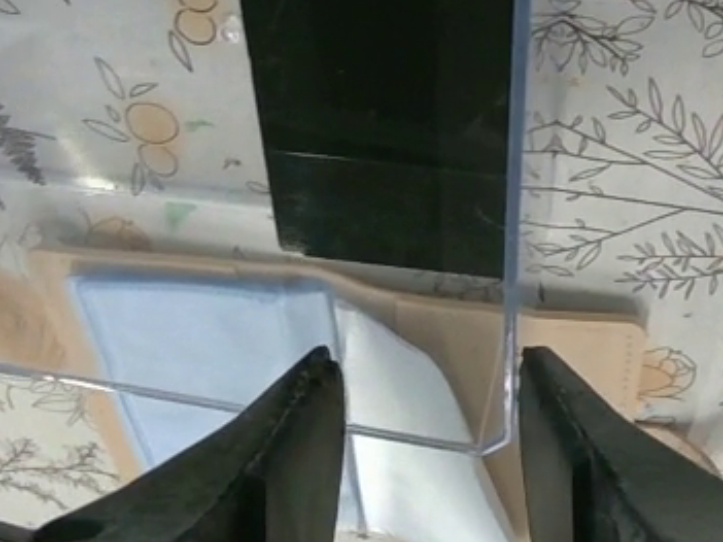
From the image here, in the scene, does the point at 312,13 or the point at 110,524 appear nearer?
the point at 110,524

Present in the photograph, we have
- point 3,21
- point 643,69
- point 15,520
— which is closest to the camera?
point 643,69

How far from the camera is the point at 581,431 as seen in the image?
0.102m

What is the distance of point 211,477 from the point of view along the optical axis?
0.305 feet

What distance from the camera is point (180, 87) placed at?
0.660 ft

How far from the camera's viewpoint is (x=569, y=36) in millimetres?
167

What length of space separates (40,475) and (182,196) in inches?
5.99

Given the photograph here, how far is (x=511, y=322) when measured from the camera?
0.206m

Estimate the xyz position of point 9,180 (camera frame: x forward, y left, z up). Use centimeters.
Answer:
(23.5, 8.9, 2.3)

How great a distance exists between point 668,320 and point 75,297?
0.149 meters

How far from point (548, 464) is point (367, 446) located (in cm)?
13.8

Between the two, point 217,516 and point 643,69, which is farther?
point 643,69

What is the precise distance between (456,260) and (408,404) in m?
0.043

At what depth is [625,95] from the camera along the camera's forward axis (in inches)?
6.75

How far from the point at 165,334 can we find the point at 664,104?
13.8cm

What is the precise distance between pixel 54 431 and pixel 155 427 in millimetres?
56

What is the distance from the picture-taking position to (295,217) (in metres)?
0.214

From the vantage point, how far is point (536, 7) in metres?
0.166

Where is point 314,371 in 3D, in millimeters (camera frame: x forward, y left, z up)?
(133, 7, -15)

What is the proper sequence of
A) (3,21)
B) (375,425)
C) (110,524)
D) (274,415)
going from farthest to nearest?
1. (375,425)
2. (3,21)
3. (274,415)
4. (110,524)

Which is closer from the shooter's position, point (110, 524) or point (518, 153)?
point (110, 524)

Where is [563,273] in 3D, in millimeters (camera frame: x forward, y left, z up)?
(203, -47, 0)

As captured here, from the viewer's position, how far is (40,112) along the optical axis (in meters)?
0.217
